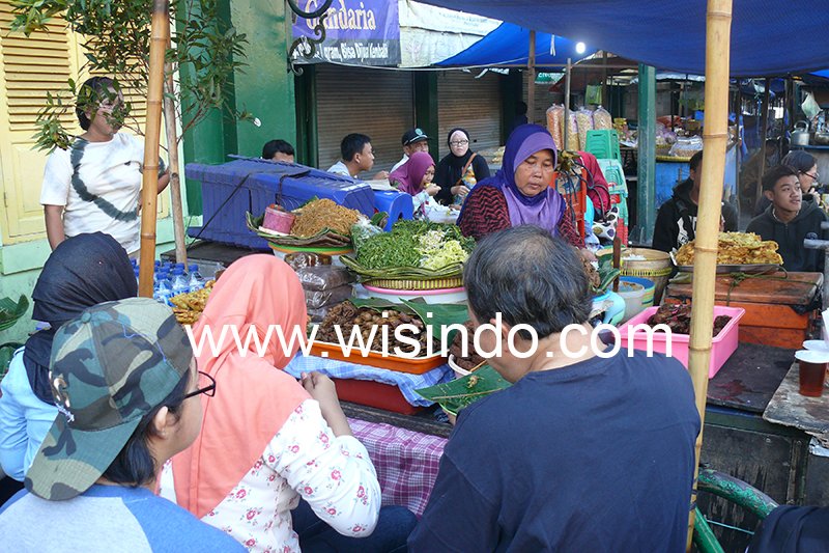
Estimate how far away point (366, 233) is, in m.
3.728
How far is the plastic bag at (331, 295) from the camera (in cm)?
357.8
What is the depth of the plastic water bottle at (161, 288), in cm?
360.9
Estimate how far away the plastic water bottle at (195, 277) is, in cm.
380.3
